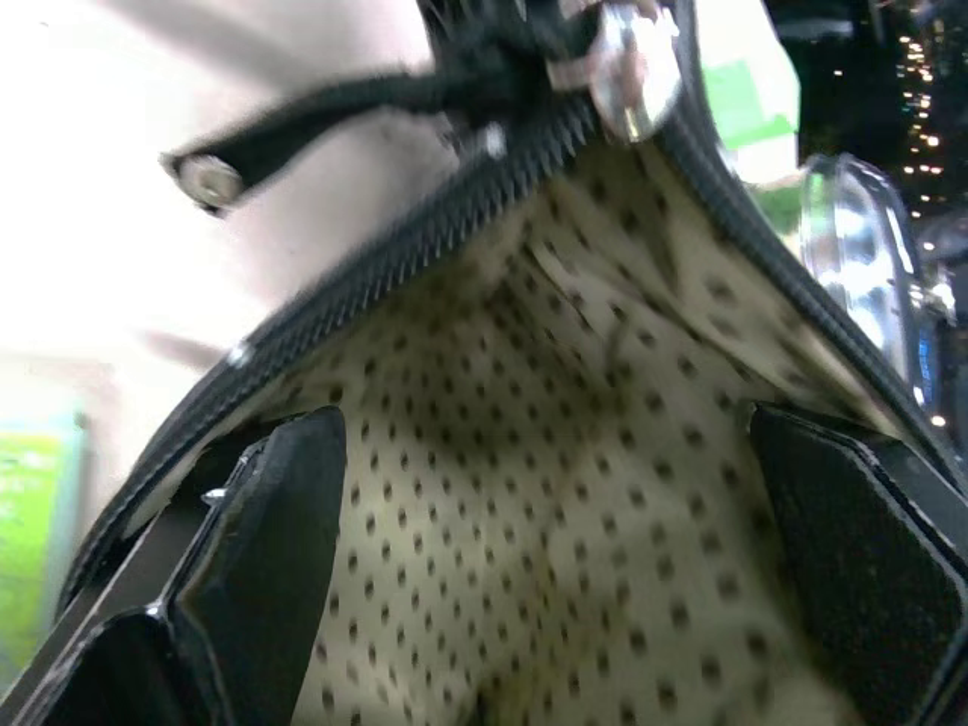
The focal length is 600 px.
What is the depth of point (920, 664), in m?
0.06
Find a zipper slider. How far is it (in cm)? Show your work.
Location: (629, 74)
Opposite edges: (548, 71), (679, 71)
Span in the image = 679 - 548 = 131 px
True span: about 1.3 cm
Depth = focal length * true span / span in the image = 600 * 1.3 / 131 = 6.0 cm
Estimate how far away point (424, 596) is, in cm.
14.3
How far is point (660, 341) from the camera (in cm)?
9.9
